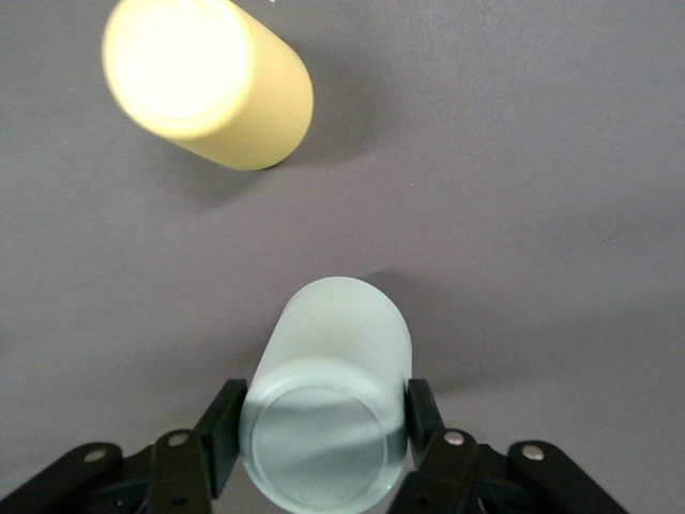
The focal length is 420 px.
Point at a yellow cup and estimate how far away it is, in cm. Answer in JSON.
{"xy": [204, 79], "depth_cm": 14.8}
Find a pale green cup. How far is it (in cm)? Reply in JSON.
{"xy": [331, 386], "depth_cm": 13.3}
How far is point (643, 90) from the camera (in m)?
0.221
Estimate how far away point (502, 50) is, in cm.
22.0
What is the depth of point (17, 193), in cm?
24.5
